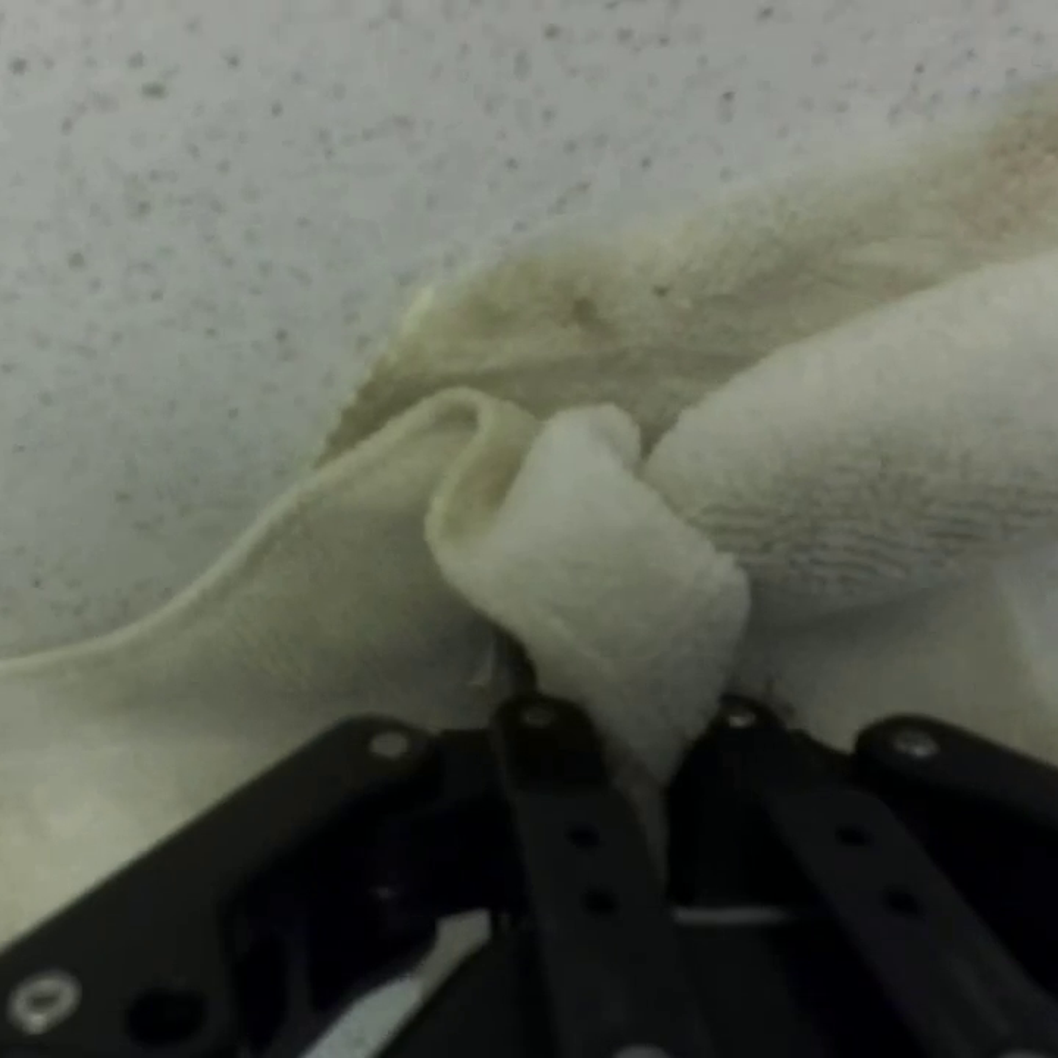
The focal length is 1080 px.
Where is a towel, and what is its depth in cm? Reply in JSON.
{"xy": [713, 435], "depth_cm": 14.1}
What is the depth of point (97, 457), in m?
0.16
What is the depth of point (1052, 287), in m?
0.13
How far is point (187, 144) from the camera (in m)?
0.14
